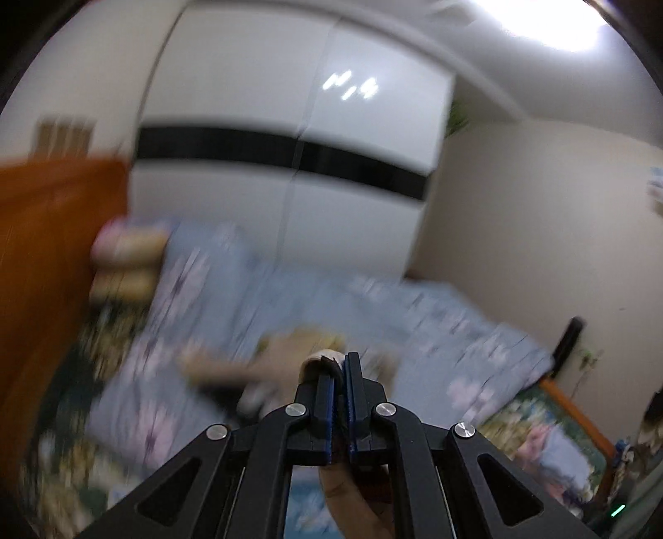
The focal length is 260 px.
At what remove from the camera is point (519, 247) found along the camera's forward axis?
2.081 metres

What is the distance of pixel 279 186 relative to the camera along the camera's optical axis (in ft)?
4.882

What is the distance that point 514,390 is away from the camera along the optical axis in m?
0.772

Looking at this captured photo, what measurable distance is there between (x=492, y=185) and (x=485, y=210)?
31.5cm

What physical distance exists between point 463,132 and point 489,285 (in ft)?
7.171

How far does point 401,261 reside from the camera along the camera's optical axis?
2034 millimetres

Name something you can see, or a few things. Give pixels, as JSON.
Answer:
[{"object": "orange wooden headboard", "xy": [54, 257]}]

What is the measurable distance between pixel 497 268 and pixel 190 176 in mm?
2892

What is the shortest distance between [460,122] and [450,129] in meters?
0.143

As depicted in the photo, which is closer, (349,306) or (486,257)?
(349,306)

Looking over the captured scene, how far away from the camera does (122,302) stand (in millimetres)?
735

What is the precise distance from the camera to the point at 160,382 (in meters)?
0.497

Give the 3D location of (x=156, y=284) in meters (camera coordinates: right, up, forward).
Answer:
(-0.677, 0.021, 0.792)

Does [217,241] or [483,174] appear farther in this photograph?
[483,174]

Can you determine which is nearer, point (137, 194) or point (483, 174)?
point (137, 194)

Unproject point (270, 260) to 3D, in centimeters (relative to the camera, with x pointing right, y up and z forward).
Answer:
(-44.1, 20.4, 168.1)

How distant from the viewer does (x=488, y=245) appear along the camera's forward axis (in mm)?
2477

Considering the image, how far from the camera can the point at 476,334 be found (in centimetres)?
115.0
